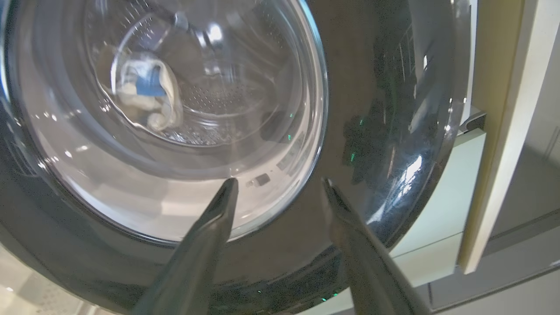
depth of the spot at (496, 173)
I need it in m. It's roughly 0.387 metres from the lens.
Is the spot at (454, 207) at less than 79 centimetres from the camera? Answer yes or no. Yes
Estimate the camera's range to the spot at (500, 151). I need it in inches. About 14.0 inches from the camera.
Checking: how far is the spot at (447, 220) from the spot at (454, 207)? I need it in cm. roughly 5.7 centimetres
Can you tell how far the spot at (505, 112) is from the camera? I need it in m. Its depth is about 0.315 metres.
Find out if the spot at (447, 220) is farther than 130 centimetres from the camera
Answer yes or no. No
